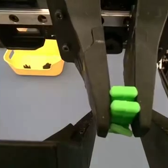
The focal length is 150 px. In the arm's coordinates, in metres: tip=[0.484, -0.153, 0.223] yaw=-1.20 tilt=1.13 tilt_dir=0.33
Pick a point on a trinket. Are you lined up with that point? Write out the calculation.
Trinket: at (123, 109)
Where the gripper would land if lowered straight down: (113, 112)
Offset right in the picture ≈ -0.003 m
Offset up in the picture ≈ -0.028 m
Picture right, in the arm's axes = (cos(yaw), sin(yaw)) = (cos(-1.20), sin(-1.20)) = (0.362, -0.932)
Picture up, in the arm's axes = (-sin(yaw), cos(yaw)) = (0.932, 0.362)
Move = offset right × picture right + offset up × picture up = -0.003 × (0.362, -0.932) + (-0.028) × (0.932, 0.362) = (-0.027, -0.007) m
Goal = tip + move = (0.484, -0.153) + (-0.027, -0.007) = (0.457, -0.160) m
Length of the move = √((-0.027)² + (-0.007)²) = 0.028 m
Lined up (within 0.02 m)? 0.028 ≥ 0.02, so no
